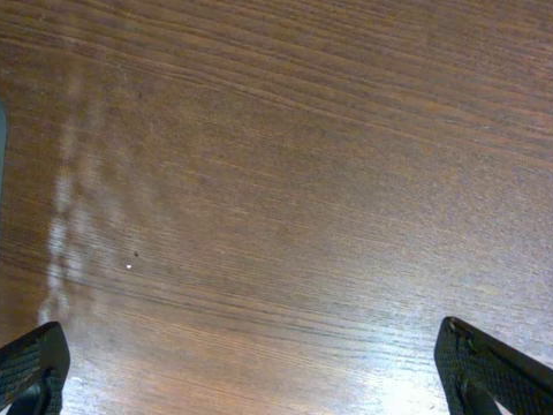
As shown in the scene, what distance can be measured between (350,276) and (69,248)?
0.21 metres

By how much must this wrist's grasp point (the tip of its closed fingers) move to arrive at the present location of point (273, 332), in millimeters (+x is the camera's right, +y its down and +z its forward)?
(4, 61, 190)

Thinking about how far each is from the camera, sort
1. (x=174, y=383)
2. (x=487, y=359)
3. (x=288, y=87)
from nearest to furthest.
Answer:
(x=487, y=359) < (x=288, y=87) < (x=174, y=383)

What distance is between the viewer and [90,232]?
0.867ft

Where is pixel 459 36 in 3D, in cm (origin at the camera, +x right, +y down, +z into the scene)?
(10.4, -9.8, 21.9)

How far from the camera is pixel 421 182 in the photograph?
9.68 inches

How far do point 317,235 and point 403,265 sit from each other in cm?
6.4

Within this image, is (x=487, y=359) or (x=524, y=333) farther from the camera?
(x=524, y=333)

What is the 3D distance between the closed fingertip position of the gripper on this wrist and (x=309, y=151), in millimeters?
165

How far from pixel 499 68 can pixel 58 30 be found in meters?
0.27

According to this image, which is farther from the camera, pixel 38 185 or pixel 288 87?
pixel 38 185

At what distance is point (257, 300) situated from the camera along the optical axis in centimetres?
27.6

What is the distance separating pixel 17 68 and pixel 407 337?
327 millimetres

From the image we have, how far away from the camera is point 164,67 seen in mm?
228

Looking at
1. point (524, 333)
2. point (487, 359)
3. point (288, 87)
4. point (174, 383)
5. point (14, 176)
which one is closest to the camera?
point (487, 359)

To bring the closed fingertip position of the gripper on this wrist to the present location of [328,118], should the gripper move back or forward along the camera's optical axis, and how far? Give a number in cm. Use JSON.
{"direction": "forward", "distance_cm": 14.0}

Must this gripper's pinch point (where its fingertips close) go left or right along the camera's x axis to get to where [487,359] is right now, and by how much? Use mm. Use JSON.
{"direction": "right", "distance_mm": 49}

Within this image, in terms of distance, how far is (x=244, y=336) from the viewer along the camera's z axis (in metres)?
0.29

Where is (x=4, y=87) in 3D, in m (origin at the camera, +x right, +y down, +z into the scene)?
(-0.180, -0.079, 0.234)

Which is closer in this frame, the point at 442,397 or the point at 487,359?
the point at 487,359

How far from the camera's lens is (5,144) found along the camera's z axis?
0.806 feet

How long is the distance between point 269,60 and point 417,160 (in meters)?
0.11

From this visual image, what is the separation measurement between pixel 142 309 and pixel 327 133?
0.19 meters

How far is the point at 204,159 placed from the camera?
0.805 ft

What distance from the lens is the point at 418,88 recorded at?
22.8 centimetres

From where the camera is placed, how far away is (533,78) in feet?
0.74

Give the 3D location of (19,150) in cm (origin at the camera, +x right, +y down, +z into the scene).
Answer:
(-17.8, -4.0, 24.7)
